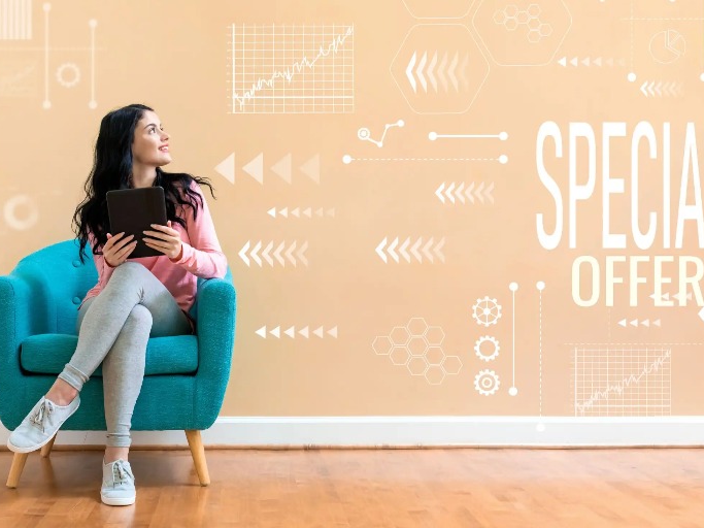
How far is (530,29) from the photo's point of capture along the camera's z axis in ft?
9.96

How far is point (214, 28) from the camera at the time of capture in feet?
9.80

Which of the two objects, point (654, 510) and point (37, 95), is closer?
point (654, 510)

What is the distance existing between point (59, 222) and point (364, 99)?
1161mm

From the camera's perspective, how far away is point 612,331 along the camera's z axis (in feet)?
9.98

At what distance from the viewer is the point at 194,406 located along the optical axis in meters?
2.33

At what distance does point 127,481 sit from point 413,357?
3.85ft

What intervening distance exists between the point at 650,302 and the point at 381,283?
97 cm

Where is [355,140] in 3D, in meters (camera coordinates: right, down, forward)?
(0.01, -0.44, 3.01)

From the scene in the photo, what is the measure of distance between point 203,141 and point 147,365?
99 centimetres

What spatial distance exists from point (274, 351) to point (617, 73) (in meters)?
1.58

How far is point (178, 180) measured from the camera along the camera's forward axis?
8.45 ft

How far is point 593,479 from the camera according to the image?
251 cm

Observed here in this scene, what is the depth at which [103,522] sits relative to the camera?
200 centimetres

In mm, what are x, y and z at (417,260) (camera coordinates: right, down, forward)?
(236, -13, 3026)

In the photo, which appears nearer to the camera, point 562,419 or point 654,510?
point 654,510

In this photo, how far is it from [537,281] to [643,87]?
797 millimetres

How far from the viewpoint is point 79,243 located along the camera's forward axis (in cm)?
279

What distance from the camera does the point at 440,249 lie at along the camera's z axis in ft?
9.94

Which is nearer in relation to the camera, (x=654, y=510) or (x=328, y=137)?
(x=654, y=510)

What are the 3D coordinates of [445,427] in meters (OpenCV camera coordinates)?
(0.33, 0.58, 3.00)
